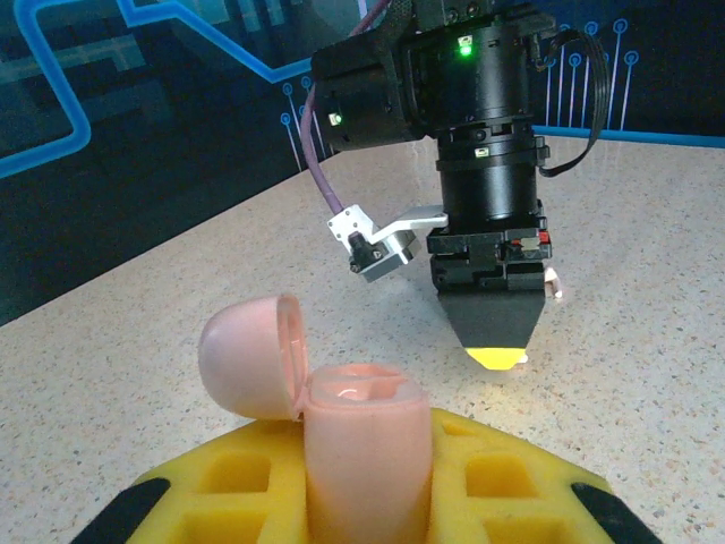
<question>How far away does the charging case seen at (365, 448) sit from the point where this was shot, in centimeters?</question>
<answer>Estimated at 6.0 centimeters.</answer>
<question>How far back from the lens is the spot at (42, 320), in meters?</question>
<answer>Roughly 0.477 meters from the viewpoint.</answer>
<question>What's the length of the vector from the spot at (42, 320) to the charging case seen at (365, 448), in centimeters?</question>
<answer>Approximately 54.6 centimeters.</answer>
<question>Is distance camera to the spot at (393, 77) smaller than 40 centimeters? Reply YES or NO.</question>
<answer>YES.</answer>
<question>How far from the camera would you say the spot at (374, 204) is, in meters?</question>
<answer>Somewhere near 0.559 meters.</answer>
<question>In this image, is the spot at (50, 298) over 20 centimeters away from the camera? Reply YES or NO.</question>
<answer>YES.</answer>
